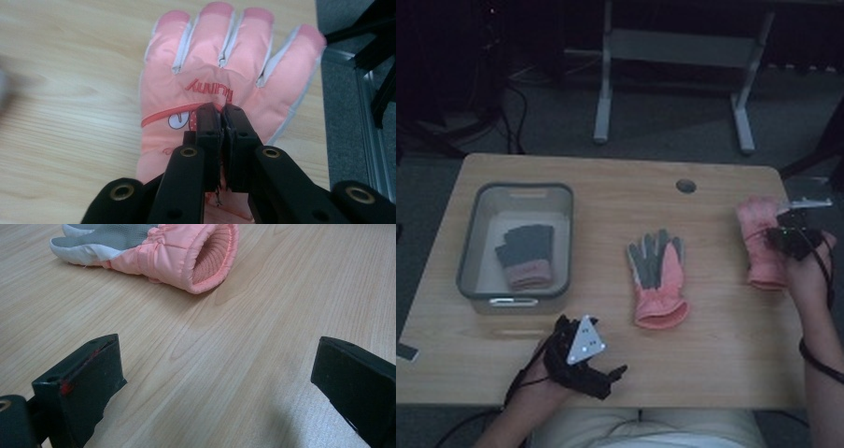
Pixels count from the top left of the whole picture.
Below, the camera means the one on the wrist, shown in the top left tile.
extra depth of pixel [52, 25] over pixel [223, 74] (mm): 77
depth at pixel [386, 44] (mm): 930
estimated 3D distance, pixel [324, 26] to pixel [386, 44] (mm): 337
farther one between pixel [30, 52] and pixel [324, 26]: pixel [324, 26]
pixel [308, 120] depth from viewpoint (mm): 202
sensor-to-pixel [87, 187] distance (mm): 155
